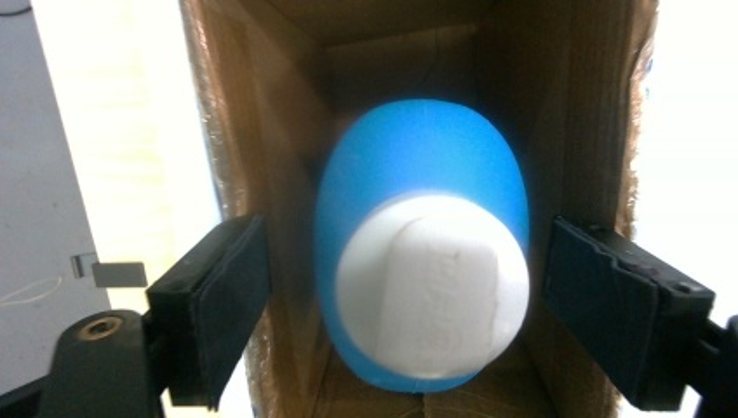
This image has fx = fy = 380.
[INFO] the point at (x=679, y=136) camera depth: 23.2 centimetres
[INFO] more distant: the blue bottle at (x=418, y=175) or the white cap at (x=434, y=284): the blue bottle
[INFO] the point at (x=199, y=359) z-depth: 6.1 centimetres
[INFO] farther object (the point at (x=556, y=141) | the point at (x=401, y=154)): the point at (x=556, y=141)
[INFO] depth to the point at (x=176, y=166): 27.1 centimetres
